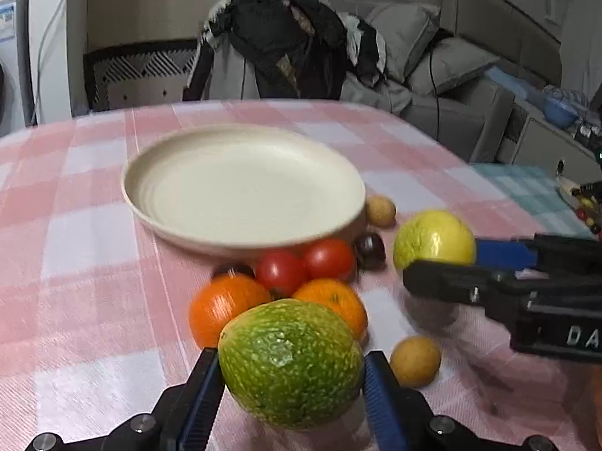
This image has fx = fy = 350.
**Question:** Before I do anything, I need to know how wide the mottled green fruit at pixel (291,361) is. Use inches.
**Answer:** 1.8 inches.

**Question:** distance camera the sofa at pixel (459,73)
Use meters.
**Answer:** 1.256 meters.

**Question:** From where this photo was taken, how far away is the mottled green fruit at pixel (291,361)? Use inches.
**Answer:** 4.0 inches.

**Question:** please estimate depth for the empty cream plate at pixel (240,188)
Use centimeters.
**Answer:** 29.2 centimeters.

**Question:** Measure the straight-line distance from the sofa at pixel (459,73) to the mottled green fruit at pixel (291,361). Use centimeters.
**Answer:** 165.8 centimeters.

